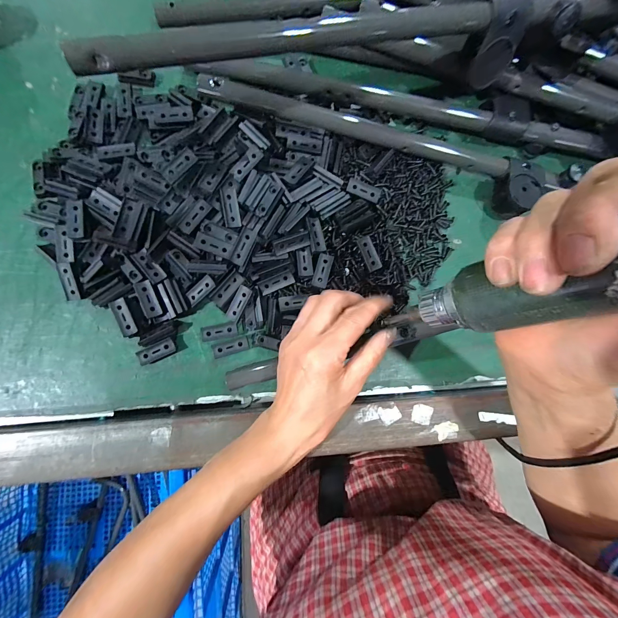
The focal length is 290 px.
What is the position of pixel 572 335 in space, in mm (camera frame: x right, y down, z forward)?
(128, 13, 141)

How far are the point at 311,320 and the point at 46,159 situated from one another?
29.5 centimetres

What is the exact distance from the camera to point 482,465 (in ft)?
1.480

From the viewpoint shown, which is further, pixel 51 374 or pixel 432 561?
pixel 51 374

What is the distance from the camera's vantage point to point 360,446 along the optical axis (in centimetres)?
27.9

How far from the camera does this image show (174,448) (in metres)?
0.266

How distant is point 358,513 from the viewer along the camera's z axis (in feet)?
1.093

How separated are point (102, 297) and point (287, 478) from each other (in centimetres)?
33.5

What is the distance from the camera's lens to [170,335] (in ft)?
0.914

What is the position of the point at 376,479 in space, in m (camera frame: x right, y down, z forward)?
(0.083, 0.211, 0.360)

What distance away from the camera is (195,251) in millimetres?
271

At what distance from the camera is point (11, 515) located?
0.857 metres

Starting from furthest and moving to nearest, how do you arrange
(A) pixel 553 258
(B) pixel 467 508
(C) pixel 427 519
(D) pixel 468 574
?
(B) pixel 467 508 > (C) pixel 427 519 > (D) pixel 468 574 > (A) pixel 553 258

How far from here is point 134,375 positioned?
0.277m

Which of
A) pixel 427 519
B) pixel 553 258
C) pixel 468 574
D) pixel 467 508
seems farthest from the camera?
pixel 467 508

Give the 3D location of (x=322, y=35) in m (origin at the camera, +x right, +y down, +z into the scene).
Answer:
(0.013, -0.270, 0.287)

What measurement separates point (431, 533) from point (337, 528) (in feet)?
0.317

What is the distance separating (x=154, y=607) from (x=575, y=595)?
0.920ft

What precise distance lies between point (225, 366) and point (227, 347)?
0.067ft

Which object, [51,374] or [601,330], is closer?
[601,330]

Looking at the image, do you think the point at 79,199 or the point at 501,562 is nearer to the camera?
the point at 501,562

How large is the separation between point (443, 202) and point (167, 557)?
0.407 meters

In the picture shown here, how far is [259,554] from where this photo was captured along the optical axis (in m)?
0.388
